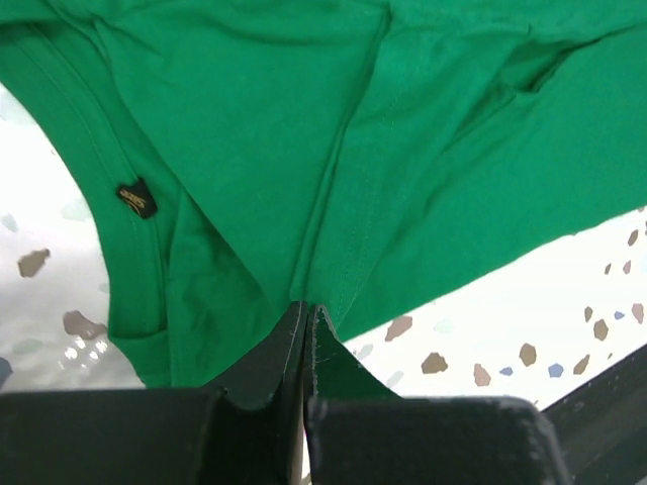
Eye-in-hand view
* **the small dark label end-to-end length:** 1.6cm
* **breadth of the small dark label:** 1.1cm
* **measured distance the green cloth at <351, 157> to the small dark label at <137, 197>:** 10.3cm
